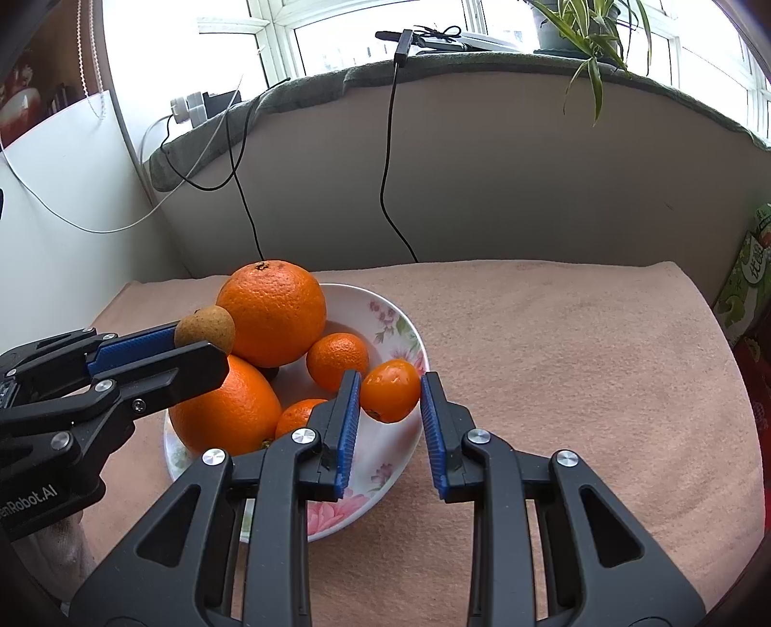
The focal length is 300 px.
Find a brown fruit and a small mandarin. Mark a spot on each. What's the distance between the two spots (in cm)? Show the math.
Brown fruit: pixel (205, 325), depth ≈ 10.0 cm
Small mandarin: pixel (390, 391), depth ≈ 11.3 cm
Gap across the image ≈ 7.6 cm
Depth gap = 11.3 - 10.0 = 1.3 cm
Distance = sqrt(gap across the image^2 + depth gap^2) = sqrt(7.6^2 + 1.3^2) = 7.7 cm
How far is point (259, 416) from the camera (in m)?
0.130
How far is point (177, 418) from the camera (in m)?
0.121
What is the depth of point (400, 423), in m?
0.137
